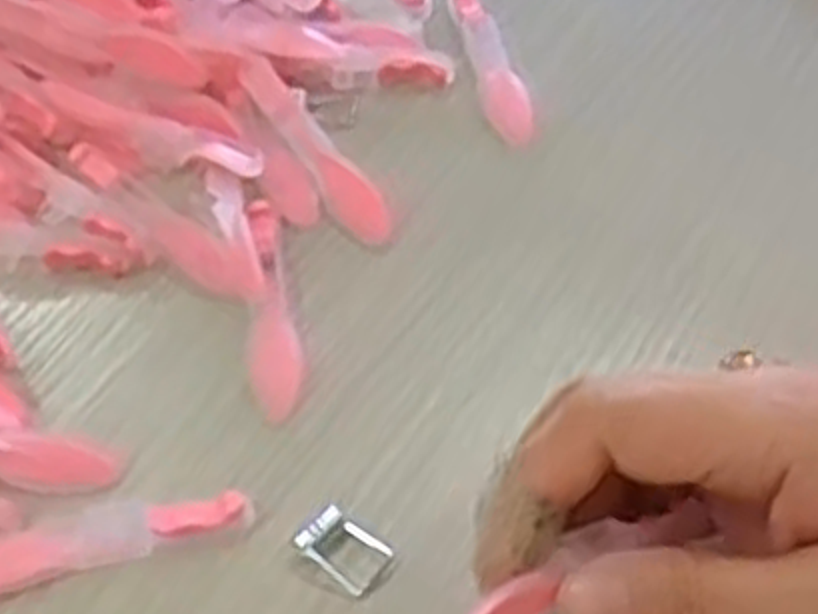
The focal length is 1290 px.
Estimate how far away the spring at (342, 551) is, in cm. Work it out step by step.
Opposite edges: (304, 524), (381, 582)
Real size ≈ 2.3 cm
Size in pixels = √((381 − 304)² + (582 − 524)²) = 96 px
Distance from the camera = focal length × real size ÷ size in pixels = 1290 × 2.3 ÷ 96 = 30.9 cm
